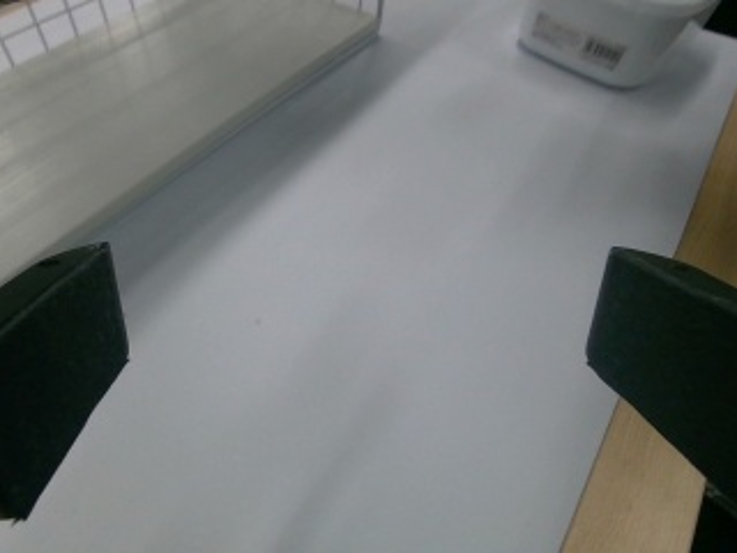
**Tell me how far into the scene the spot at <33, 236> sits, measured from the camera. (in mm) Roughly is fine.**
about 228 mm

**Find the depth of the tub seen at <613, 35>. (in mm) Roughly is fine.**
about 355 mm

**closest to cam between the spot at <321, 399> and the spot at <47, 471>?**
the spot at <47, 471>

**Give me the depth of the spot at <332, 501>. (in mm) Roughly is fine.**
about 186 mm

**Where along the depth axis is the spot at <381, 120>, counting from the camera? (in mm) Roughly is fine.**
about 332 mm

